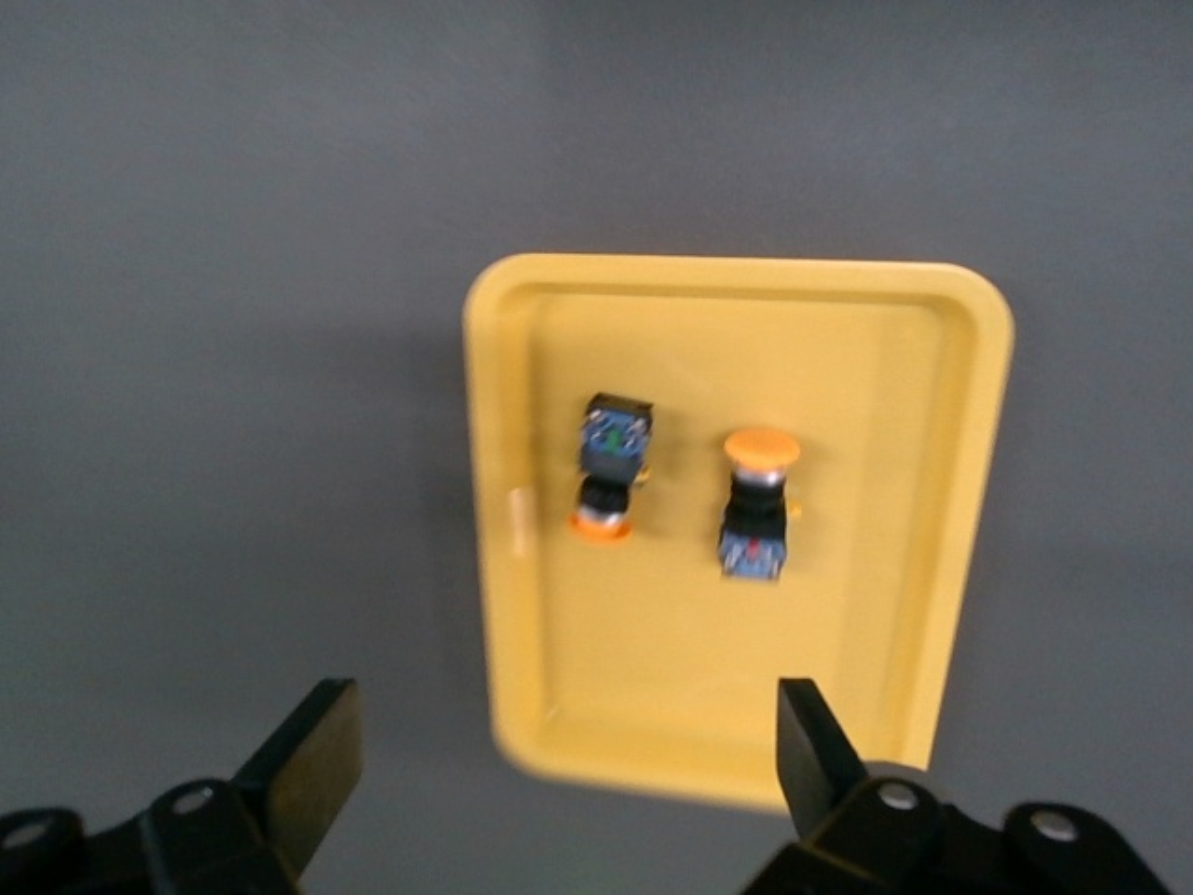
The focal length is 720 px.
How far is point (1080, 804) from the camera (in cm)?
44.3
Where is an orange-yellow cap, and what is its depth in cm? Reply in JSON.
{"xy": [755, 448], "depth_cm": 37.8}
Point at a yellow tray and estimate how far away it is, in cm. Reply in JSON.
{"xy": [636, 660], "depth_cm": 46.8}
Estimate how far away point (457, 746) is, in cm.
52.4
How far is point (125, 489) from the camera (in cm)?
50.2
